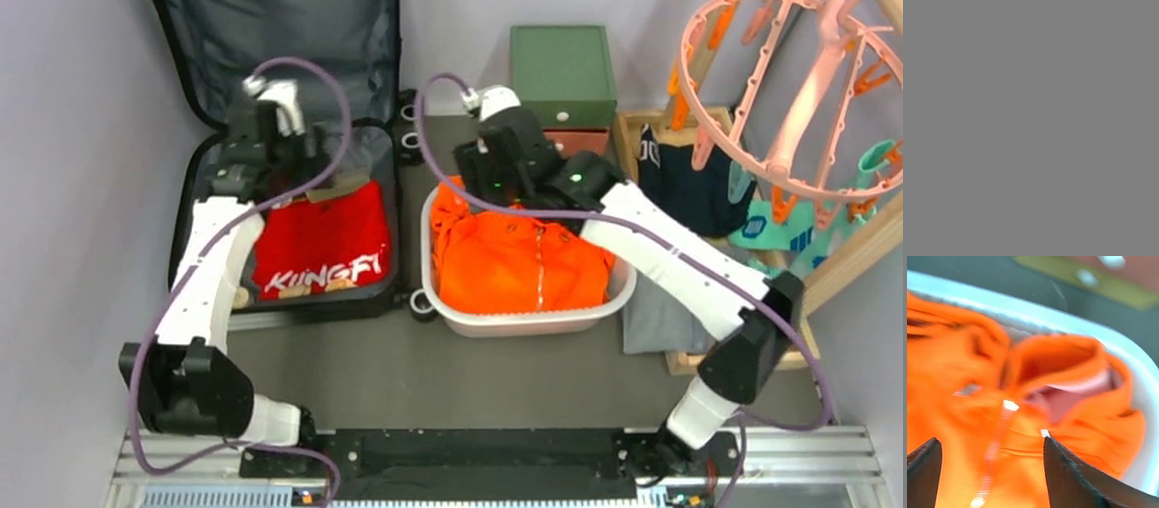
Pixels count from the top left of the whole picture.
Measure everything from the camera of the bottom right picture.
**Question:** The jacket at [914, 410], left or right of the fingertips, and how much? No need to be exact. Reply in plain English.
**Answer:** Approximately 0.08 meters to the left.

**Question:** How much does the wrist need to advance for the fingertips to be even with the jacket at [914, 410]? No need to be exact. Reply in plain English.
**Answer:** That'd be 0.09 meters.

